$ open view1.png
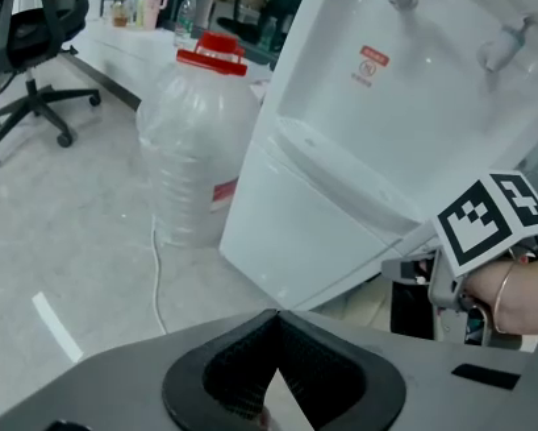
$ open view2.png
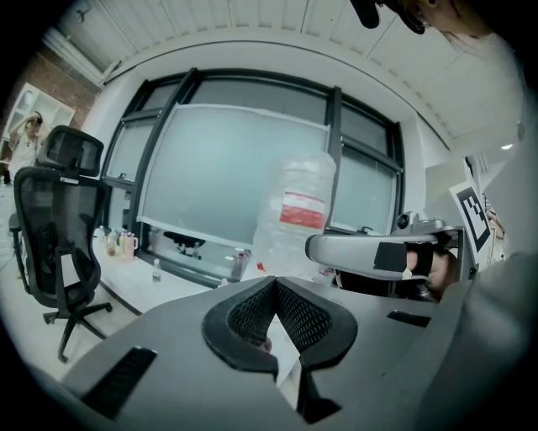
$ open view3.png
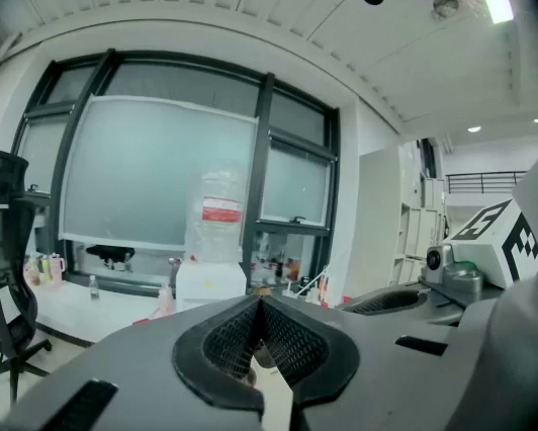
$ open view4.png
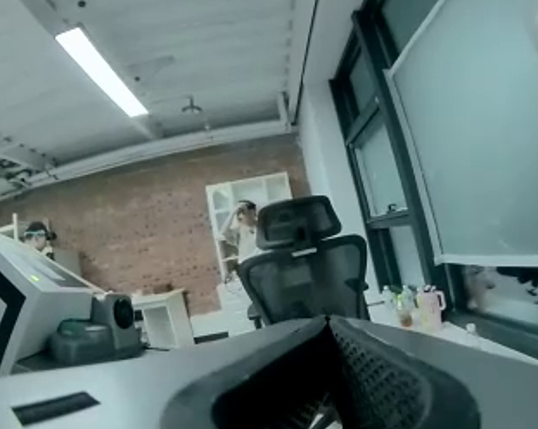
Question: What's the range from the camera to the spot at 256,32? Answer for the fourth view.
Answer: Approx. 2027 mm.

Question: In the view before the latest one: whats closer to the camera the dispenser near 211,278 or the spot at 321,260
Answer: The dispenser near 211,278.

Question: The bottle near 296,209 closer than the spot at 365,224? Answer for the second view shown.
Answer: Yes.

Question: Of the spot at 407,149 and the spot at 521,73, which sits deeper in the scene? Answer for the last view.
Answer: The spot at 407,149.

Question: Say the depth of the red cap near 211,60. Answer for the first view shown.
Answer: Approx. 235 mm.

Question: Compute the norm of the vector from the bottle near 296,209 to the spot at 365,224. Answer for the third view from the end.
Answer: Approx. 1025 mm.

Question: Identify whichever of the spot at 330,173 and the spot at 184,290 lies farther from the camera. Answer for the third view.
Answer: The spot at 330,173.

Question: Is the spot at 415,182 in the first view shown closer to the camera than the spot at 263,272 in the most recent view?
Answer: Yes.

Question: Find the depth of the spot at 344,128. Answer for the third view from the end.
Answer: Approx. 1063 mm.

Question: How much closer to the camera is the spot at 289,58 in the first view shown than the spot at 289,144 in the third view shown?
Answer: 1179 mm.

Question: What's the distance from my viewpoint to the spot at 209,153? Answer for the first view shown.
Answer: Approx. 342 mm.

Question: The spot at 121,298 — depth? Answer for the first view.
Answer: Approx. 418 mm.

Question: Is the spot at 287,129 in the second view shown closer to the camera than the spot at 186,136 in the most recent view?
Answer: Yes.

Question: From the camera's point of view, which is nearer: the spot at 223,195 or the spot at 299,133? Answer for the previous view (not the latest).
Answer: The spot at 223,195.

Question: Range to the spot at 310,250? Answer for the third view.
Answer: Approx. 1757 mm.

